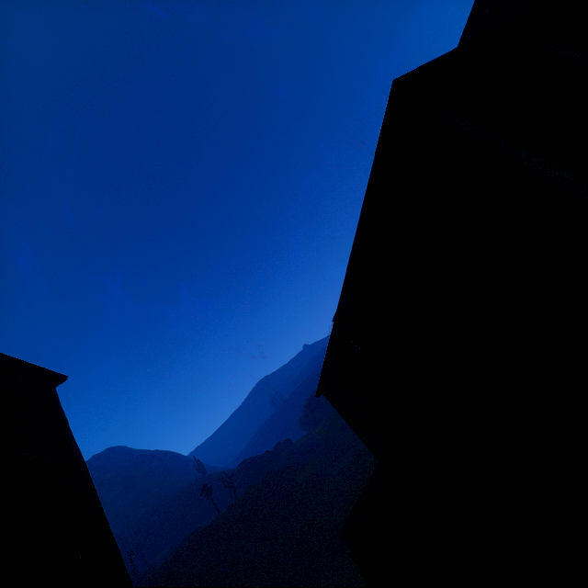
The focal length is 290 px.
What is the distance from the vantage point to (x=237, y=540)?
22.0 m

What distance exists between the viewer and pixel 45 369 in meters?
6.86

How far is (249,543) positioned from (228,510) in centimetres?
737

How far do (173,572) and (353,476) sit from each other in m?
14.6

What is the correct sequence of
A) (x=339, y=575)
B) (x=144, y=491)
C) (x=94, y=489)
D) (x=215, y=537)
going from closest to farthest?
(x=94, y=489), (x=339, y=575), (x=215, y=537), (x=144, y=491)

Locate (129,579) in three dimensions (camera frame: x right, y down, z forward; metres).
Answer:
(-3.03, 5.25, 5.41)

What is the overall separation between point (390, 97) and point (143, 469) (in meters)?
81.6

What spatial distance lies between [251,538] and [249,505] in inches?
201

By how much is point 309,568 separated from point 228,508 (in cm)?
1162

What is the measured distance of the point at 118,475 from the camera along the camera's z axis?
203 ft

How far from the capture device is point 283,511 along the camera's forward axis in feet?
83.2

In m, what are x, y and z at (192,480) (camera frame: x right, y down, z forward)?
(-21.25, 38.94, 61.53)

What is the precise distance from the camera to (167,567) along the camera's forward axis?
75.3 ft

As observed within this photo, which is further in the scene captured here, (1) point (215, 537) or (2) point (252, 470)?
(2) point (252, 470)

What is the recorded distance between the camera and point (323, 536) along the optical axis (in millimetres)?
20641

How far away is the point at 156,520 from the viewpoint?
44.4m

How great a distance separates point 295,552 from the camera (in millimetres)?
20672

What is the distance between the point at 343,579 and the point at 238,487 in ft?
105

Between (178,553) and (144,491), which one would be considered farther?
(144,491)

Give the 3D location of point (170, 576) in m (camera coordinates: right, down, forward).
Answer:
(-8.35, 19.10, 19.88)

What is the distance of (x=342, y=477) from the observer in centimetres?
2820

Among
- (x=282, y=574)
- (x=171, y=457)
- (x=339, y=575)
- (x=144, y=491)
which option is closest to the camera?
(x=339, y=575)
